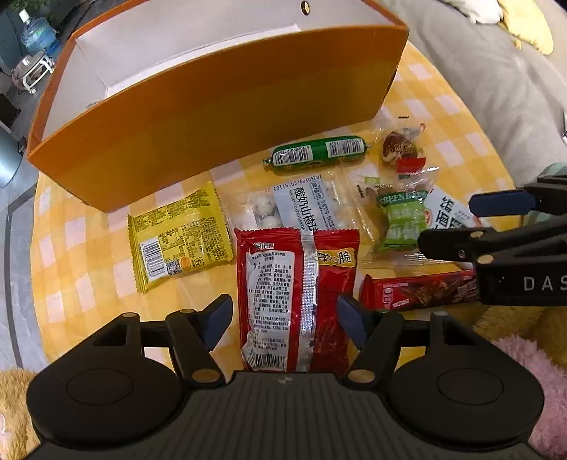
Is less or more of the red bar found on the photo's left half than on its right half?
Less.
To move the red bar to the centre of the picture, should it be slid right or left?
Left.
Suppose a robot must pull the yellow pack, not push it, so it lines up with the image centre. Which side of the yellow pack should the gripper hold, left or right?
Right.
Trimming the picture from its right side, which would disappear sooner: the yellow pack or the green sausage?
The green sausage.
